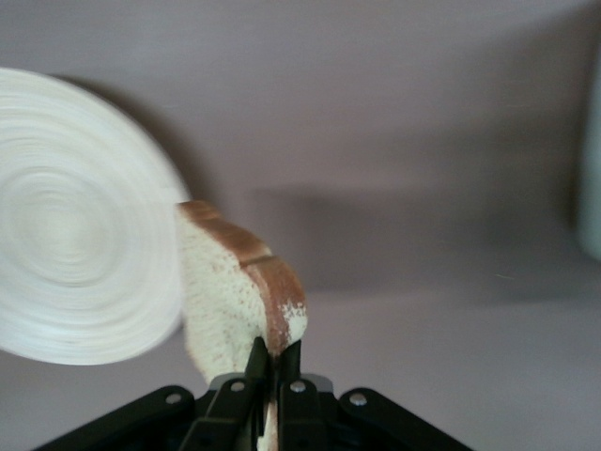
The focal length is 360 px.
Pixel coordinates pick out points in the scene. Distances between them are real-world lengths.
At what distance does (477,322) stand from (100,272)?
41.9cm

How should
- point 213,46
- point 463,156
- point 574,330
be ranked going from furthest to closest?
point 574,330 → point 463,156 → point 213,46

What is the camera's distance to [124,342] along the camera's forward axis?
406mm

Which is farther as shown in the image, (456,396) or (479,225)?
(456,396)

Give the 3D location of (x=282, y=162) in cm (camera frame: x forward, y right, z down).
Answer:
(35.1, -2.0, -6.3)

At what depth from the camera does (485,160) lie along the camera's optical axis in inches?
13.58

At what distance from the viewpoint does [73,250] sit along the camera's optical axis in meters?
0.383

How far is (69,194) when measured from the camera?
362 millimetres

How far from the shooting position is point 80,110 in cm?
32.1

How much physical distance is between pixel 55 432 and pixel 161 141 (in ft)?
1.432

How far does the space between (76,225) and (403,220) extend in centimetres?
33.6

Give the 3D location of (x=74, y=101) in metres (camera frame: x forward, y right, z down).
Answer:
(0.318, -0.202, -0.110)

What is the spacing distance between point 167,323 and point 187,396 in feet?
0.988

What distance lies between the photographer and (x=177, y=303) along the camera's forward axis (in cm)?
37.5

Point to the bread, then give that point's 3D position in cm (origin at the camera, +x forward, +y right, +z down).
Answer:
(226,292), at (17.5, -3.7, 3.2)

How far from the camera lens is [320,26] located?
0.310 metres

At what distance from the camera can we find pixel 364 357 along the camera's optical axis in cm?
42.9

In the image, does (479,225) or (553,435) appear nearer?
(479,225)

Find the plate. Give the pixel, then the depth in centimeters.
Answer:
(80, 268), 38.9 centimeters
